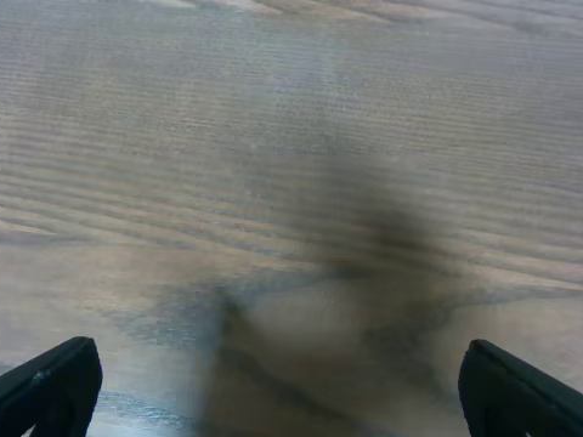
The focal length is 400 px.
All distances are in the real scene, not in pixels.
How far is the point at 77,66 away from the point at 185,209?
0.131 metres

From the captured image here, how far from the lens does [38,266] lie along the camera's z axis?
7.32 inches

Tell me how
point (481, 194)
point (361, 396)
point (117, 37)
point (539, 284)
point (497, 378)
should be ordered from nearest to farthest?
point (497, 378) < point (361, 396) < point (539, 284) < point (481, 194) < point (117, 37)

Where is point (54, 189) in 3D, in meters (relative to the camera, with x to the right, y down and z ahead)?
(-0.127, -0.015, 0.205)

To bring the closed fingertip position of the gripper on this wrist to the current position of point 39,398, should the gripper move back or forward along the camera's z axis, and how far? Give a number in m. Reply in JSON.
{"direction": "back", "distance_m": 0.023}

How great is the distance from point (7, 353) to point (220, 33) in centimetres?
22.0

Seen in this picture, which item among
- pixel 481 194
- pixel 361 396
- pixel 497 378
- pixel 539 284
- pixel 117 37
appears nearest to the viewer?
pixel 497 378

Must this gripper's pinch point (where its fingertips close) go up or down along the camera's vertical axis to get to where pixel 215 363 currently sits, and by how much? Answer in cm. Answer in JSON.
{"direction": "down", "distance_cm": 2.9}

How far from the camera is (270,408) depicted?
16.1 centimetres

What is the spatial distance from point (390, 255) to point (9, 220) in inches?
7.65

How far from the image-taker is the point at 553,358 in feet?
0.569

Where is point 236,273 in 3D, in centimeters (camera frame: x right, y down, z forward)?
(-2.6, 2.6, 18.7)

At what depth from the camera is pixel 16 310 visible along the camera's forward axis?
176 millimetres

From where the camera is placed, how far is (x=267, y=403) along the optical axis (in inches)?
6.39

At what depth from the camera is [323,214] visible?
20.2 centimetres

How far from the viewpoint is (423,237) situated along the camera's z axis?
198 mm

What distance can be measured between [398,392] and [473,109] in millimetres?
166

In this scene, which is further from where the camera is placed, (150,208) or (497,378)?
(150,208)

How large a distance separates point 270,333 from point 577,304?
142mm

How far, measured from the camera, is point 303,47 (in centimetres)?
25.6

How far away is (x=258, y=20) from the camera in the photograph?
26.7 cm

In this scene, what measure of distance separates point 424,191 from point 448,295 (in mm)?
56

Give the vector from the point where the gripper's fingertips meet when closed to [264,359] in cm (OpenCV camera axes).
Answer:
(-0.7, 2.7, 7.5)

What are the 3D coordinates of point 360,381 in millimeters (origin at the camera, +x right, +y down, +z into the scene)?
(29, 69, 167)

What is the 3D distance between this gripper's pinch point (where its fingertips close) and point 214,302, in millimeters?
91

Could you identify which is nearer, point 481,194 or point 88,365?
point 88,365

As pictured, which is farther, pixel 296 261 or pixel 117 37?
pixel 117 37
